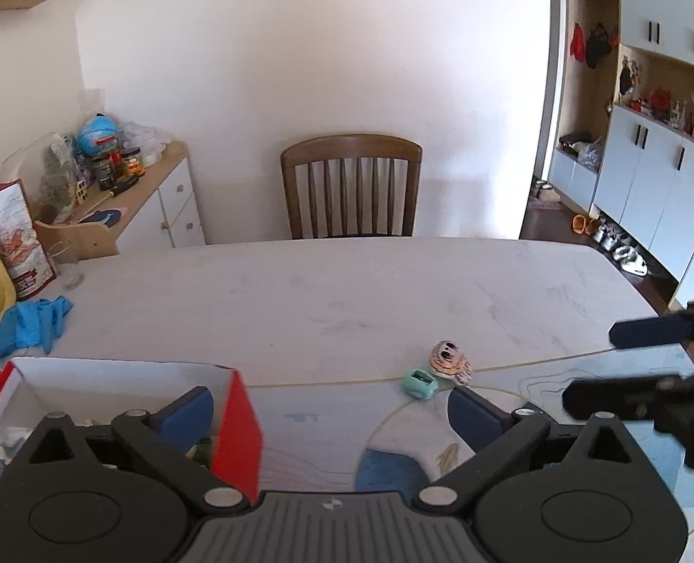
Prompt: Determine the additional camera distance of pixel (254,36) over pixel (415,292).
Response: 398 mm

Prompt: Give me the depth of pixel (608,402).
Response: 107 mm

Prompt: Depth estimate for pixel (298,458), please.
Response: 315 mm

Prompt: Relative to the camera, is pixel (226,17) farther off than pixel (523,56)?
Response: no

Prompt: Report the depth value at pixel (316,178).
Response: 1160 mm

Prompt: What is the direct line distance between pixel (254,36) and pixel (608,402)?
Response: 1199 mm

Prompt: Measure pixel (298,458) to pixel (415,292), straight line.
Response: 289 mm

